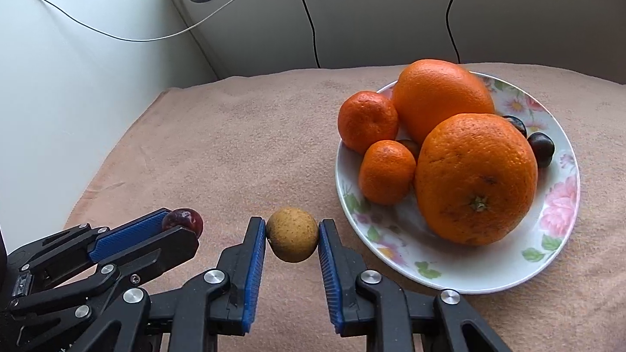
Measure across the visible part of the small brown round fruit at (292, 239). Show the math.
Physical span ≈ 2.5 cm
Edges: (292, 207), (292, 262)
Span in the image = 262 - 207 = 55 px
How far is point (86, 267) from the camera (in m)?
0.119
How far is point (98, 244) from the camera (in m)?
0.118
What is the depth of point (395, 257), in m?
0.123
